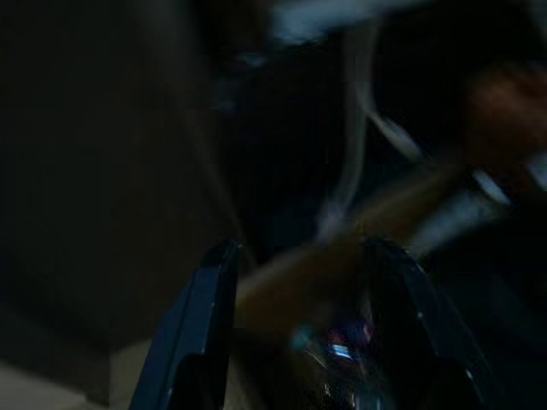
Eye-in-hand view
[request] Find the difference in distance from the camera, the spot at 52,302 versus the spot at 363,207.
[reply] 45.6 cm
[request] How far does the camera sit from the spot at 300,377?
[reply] 39.8 cm
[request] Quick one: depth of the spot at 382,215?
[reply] 38.3 cm
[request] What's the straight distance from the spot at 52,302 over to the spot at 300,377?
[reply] 73.4 cm
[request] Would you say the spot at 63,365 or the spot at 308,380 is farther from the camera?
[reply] the spot at 63,365
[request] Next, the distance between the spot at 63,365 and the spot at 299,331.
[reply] 76.6 cm
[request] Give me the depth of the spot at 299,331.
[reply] 37.8 cm
